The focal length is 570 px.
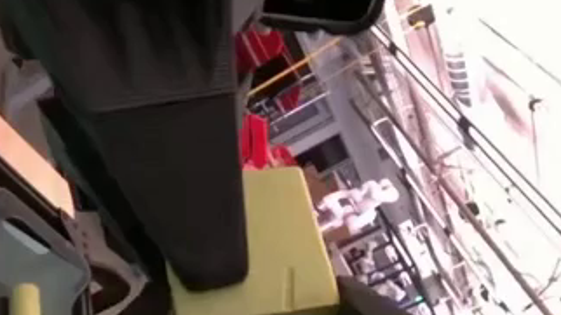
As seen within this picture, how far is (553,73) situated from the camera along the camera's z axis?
4.196 m

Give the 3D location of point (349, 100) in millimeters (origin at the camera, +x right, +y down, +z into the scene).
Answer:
(557, -480, 5037)

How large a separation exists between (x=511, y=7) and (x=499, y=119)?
0.805 m

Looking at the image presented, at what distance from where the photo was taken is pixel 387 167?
16.623ft

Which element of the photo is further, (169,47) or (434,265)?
(434,265)

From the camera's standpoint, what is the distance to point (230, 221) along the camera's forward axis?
0.303ft

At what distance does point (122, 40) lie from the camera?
9.2cm

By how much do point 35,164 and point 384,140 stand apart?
14.886 ft

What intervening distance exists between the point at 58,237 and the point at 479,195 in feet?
15.367

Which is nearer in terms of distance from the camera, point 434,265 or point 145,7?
point 145,7

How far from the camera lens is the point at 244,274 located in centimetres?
8.9

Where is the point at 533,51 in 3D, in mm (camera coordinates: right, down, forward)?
(1713, -718, 4287)

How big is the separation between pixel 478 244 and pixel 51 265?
4712mm

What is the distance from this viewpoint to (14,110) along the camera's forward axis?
96.11 inches

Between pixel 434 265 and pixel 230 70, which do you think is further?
pixel 434 265

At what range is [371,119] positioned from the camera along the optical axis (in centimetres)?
505.3

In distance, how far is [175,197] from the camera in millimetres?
90

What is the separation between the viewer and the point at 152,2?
96mm

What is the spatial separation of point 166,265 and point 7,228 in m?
0.426

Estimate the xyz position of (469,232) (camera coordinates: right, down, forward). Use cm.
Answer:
(150.3, 62.2, 483.7)
